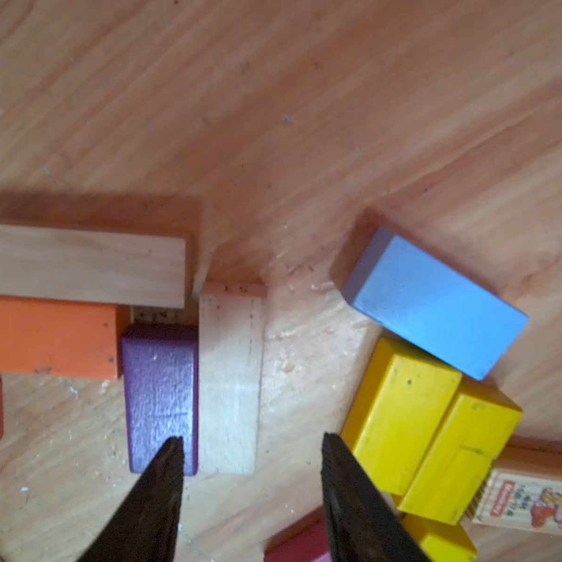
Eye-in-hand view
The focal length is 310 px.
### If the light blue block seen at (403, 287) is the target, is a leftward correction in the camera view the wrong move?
Yes

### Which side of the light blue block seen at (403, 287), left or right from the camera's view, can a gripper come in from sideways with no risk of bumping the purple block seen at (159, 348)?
Right

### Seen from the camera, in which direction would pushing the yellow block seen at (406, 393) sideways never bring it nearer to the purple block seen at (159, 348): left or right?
Right

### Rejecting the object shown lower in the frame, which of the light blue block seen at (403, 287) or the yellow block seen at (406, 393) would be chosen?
The light blue block

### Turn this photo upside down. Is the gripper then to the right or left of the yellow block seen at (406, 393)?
Right

